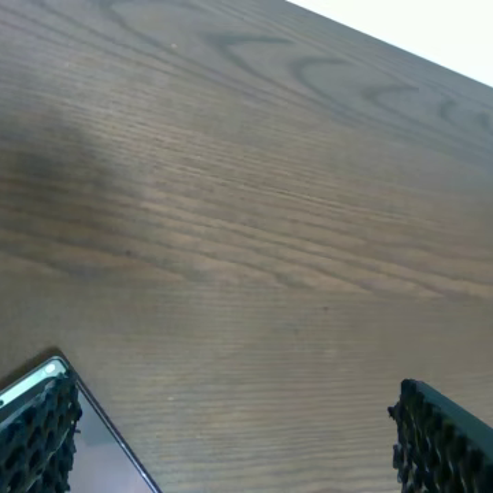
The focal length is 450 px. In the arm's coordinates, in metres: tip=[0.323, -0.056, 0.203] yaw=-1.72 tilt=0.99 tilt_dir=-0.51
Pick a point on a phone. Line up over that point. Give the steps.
Phone: at (108, 471)
Going straight down, the gripper lands at: (76, 436)
Offset right in the image ≈ 0.021 m
Offset up in the image ≈ -0.019 m
Image right, in the arm's axes = (cos(yaw), sin(yaw)) = (cos(-1.72), sin(-1.72)) = (-0.149, -0.989)
Image up, in the arm's axes = (-sin(yaw), cos(yaw)) = (0.989, -0.149)
Move = offset right × image right + offset up × image up = 0.021 × (-0.149, -0.989) + (-0.019) × (0.989, -0.149) = (-0.022, -0.018) m
New position = tip + move = (0.323, -0.056) + (-0.022, -0.018) = (0.301, -0.074) m
Distance to move = √((-0.022)² + (-0.018)²) = 0.028 m
Lined up before the move (within 0.02 m)? 0.028 ≥ 0.02, so no
